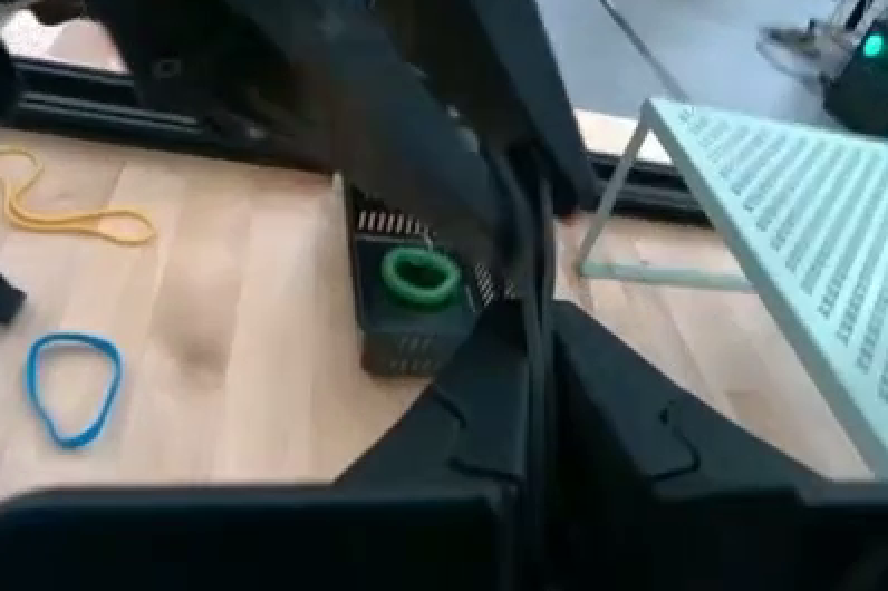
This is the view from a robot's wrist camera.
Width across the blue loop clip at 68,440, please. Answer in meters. around 0.049 m
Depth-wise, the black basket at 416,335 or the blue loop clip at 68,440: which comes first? the blue loop clip
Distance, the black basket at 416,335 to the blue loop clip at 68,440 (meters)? around 0.179 m
